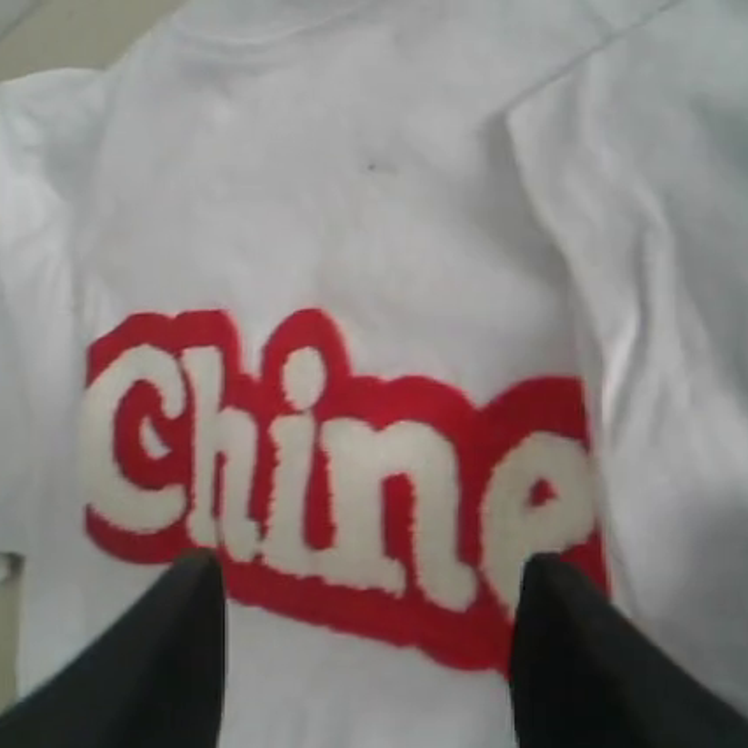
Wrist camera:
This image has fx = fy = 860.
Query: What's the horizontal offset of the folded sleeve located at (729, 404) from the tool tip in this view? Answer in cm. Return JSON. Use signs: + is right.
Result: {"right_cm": 5.9}
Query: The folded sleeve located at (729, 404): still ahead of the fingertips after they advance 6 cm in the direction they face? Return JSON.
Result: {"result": false}
